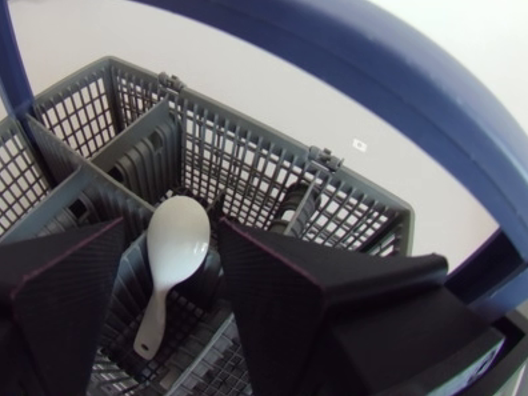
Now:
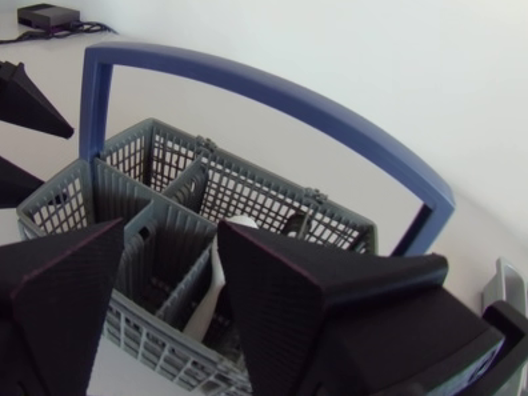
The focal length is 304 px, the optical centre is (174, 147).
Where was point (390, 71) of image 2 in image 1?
out of view
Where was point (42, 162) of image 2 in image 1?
hidden
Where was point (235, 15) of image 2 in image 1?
out of view
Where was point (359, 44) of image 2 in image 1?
out of view
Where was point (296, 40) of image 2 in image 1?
out of view
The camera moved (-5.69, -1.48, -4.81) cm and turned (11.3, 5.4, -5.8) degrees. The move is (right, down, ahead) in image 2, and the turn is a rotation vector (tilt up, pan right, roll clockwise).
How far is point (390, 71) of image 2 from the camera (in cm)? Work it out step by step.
Match in image 1: out of view, so can't triangulate
Depth ≈ 47.1 cm
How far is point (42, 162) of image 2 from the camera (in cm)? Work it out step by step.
Match in image 1: hidden, so can't triangulate
Depth ≈ 38.0 cm
